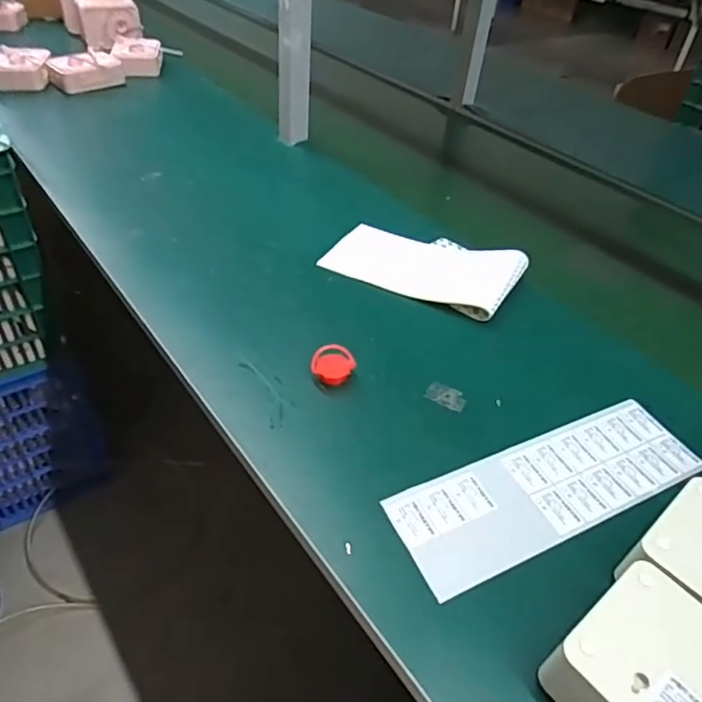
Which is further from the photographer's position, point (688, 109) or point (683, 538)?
point (688, 109)

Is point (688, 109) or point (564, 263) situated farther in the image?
point (688, 109)

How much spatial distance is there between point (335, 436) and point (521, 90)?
80.51 inches

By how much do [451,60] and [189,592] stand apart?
1139 millimetres

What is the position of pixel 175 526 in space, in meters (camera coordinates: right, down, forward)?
(-0.337, 0.339, 1.095)

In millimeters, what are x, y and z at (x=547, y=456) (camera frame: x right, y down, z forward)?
(181, 97, 522)

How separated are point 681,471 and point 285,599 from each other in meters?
0.74

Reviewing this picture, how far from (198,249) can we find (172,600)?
0.69 meters

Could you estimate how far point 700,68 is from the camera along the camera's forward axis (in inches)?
58.10

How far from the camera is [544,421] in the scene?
21.76 inches

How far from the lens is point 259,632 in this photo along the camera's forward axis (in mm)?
1010

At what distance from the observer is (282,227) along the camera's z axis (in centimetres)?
78.7

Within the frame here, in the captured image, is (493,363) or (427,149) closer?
(493,363)

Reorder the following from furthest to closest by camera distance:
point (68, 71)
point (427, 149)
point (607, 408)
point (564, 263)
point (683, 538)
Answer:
point (427, 149) → point (68, 71) → point (564, 263) → point (607, 408) → point (683, 538)

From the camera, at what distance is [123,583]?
1.07 m

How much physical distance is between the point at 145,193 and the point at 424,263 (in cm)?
41.6

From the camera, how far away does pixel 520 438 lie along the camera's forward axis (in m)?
0.54

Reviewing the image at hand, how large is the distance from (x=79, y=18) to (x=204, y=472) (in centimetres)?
102.2

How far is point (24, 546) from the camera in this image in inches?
44.34

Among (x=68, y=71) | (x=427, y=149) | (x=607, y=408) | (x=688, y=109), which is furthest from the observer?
(x=688, y=109)

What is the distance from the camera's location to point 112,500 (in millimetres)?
1139

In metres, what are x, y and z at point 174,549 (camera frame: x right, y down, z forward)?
(-0.336, 0.378, 1.081)

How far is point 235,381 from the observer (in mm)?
576
